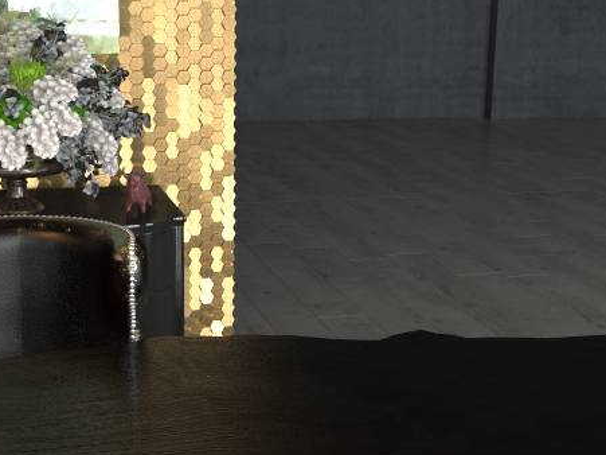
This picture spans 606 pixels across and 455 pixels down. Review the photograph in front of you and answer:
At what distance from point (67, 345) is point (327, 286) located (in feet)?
12.1

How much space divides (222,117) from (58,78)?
3.22ft

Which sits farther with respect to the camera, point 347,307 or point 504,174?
point 504,174

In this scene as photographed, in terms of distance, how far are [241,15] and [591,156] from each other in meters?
3.63

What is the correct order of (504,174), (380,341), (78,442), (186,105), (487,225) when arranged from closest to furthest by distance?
(78,442) → (380,341) → (186,105) → (487,225) → (504,174)

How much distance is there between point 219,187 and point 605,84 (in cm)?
863

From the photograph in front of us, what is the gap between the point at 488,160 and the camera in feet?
32.1

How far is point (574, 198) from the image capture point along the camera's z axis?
327 inches

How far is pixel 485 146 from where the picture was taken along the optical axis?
10.5 metres

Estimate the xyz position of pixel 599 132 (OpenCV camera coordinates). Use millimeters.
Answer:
(2857, -908, 11507)

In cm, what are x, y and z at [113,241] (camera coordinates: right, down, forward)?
(-36, 3, 224)

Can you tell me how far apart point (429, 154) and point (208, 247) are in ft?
18.0

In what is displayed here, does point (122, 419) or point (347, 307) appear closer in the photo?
point (122, 419)

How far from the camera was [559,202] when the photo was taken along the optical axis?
26.8ft

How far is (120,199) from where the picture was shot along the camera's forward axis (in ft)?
14.2

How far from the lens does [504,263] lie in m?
6.51

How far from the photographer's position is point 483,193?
27.7 feet

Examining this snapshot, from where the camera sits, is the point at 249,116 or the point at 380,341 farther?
the point at 249,116

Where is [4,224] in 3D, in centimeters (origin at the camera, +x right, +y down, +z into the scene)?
(-59, -1, 234)

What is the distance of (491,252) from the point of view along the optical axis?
6.74 meters

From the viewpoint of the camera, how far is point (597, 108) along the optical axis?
12.6m

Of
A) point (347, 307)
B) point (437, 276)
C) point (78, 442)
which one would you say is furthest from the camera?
point (437, 276)

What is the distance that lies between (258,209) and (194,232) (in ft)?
9.78
